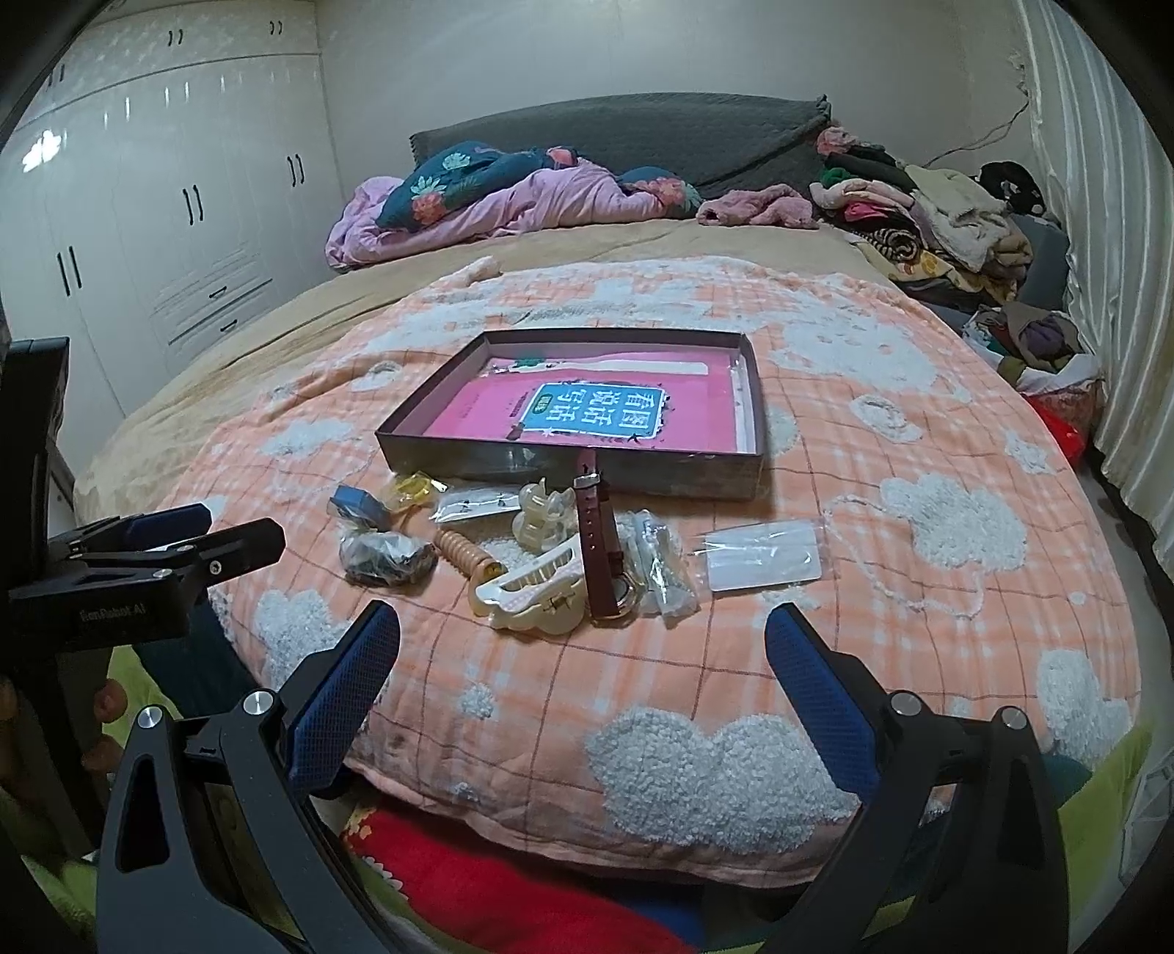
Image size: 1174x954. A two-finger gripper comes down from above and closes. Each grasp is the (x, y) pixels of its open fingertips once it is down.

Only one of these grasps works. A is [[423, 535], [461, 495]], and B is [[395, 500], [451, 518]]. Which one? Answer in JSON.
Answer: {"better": "B", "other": "blocked"}

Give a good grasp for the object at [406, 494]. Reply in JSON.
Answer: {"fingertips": [[389, 494], [469, 517]]}

